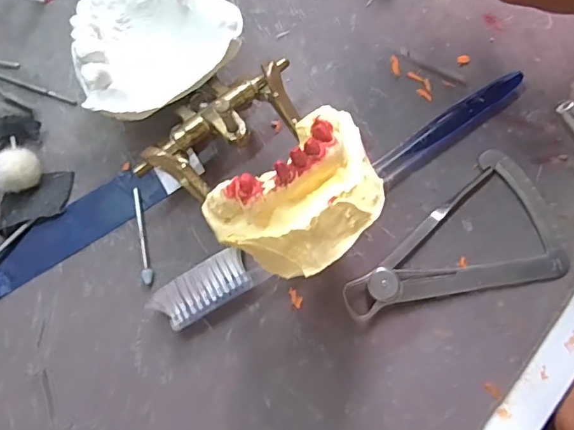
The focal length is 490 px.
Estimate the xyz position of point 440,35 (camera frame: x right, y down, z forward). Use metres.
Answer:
(0.078, -0.091, 0.236)

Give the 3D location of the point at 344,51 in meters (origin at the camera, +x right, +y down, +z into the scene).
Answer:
(0.029, -0.082, 0.236)

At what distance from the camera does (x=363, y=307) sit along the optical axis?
8.20 inches

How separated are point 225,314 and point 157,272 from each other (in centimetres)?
3.4

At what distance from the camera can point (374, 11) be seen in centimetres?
24.1

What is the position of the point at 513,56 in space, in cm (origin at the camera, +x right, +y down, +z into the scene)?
(11.4, -7.9, 23.1)

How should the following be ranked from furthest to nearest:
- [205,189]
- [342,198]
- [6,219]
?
[6,219], [205,189], [342,198]

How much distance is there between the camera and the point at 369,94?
231 mm

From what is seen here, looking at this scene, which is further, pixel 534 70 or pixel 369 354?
pixel 534 70

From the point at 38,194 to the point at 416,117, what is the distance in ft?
0.569

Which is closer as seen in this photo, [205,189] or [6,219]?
[205,189]

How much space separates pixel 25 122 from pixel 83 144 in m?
0.026

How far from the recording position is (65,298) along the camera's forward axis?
218mm

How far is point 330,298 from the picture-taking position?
210 millimetres

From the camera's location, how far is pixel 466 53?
0.233m

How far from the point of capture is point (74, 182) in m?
0.228

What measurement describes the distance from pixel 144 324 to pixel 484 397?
140mm

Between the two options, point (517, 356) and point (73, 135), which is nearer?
point (517, 356)

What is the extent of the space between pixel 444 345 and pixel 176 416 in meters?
0.110

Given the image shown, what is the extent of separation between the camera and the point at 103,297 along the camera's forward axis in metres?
0.217

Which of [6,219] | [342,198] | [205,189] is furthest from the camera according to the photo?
[6,219]

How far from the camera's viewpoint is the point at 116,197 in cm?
22.7

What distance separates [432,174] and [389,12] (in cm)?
8.9
